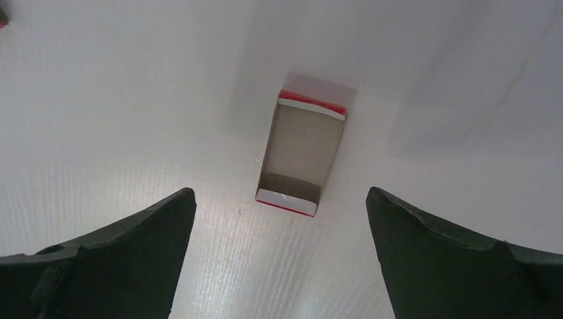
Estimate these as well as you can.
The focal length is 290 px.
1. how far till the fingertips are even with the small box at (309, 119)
approx. 0.035 metres
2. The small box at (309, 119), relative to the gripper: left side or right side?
right
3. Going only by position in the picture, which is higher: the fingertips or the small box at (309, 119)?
the small box at (309, 119)
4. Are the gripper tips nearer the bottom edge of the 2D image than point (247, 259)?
no
